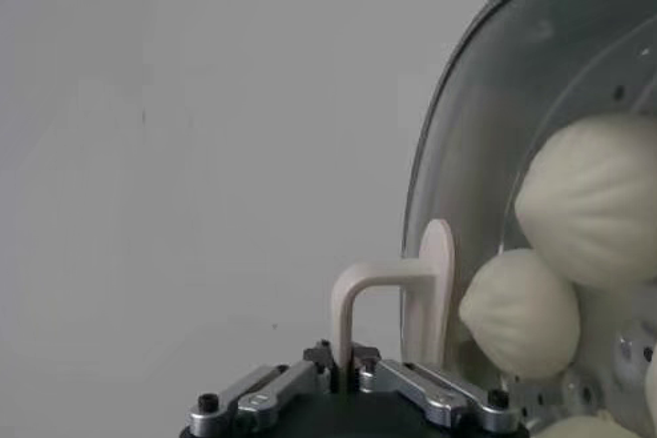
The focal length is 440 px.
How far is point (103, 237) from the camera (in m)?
0.481
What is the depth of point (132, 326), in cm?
49.4
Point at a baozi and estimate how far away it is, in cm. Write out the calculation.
Pixel: (609, 200)
Endpoints: (571, 279), (652, 117)
Size in pixels = √((652 − 571)² + (279 − 117)²) = 181 px
Physical size ≈ 7.3 cm
Depth = focal length × physical size / size in pixels = 440 × 7.3 / 181 = 17.7 cm
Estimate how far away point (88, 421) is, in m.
0.506
